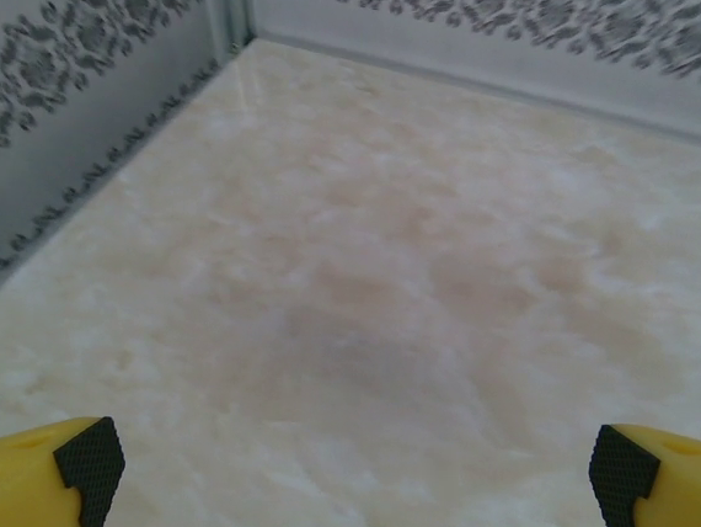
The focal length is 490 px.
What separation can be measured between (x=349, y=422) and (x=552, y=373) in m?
0.13

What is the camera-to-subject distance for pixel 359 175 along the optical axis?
0.40 meters

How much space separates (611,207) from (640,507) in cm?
35.5

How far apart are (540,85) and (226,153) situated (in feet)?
1.04

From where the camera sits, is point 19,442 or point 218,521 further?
point 218,521

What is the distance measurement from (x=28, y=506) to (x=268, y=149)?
37.2cm

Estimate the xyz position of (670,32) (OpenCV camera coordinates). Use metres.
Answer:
(0.278, -0.200, 0.416)

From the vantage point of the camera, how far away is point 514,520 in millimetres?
244

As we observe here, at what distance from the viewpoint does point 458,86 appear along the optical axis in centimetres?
48.1

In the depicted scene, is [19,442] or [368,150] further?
[368,150]

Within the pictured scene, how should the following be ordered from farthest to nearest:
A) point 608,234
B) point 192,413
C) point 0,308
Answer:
point 608,234, point 0,308, point 192,413

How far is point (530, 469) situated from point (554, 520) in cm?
2.6

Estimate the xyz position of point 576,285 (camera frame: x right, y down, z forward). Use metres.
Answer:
(0.158, 0.015, 0.336)

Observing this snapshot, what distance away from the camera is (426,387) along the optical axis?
0.29 m

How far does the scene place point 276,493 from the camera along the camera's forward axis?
0.25m

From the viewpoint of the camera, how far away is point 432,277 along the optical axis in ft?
1.10

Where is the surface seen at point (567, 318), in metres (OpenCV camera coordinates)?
(0.144, 0.036, 0.319)

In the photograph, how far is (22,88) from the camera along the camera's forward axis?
1.159 feet

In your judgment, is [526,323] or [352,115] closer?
[526,323]

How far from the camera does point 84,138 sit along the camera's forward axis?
414 mm

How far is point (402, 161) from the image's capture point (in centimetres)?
41.1

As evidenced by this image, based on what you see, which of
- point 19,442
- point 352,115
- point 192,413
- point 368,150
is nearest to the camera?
point 19,442

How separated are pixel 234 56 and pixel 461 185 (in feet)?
1.05
